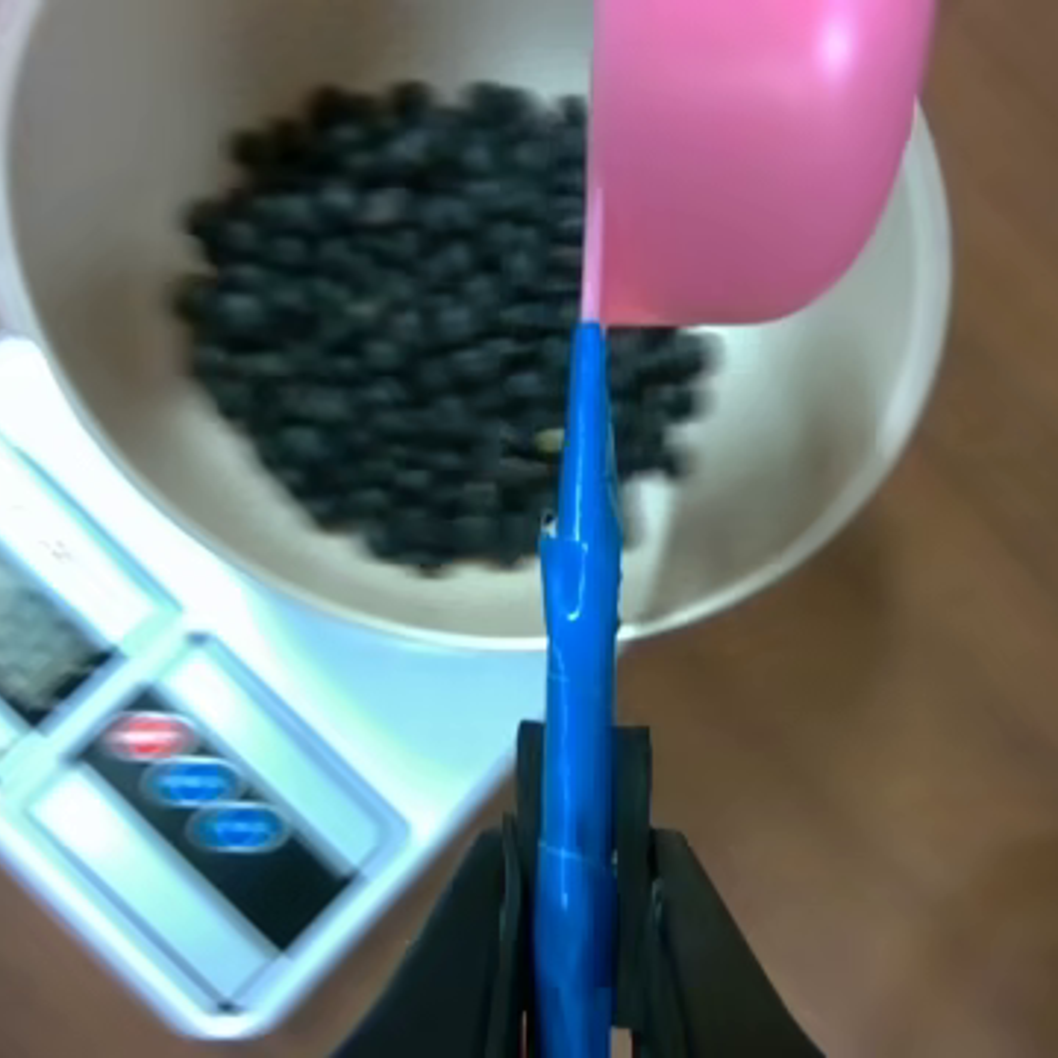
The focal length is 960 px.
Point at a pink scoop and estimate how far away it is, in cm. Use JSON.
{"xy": [753, 89], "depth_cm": 10.6}
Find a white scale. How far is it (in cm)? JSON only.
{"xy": [213, 759], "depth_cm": 21.2}
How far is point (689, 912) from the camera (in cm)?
7.3
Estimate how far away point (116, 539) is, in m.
0.215
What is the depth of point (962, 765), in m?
0.275
